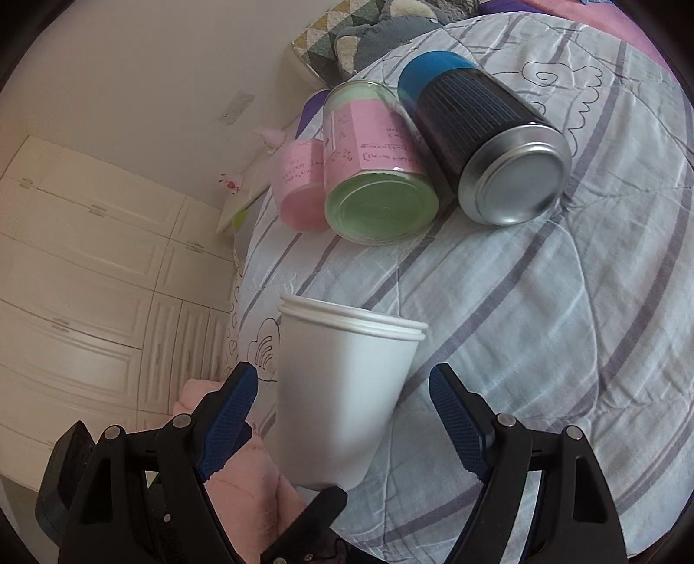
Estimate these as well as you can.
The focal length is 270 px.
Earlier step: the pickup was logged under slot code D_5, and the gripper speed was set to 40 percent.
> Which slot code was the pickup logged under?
The pickup was logged under slot code D_5.
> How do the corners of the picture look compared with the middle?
The corners are much darker than the middle.
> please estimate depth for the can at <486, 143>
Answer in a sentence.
It's about 0.08 meters away.
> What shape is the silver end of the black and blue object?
Round
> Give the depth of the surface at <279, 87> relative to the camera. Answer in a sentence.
I'd say 0.96 meters.
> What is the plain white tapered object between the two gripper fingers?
A cup
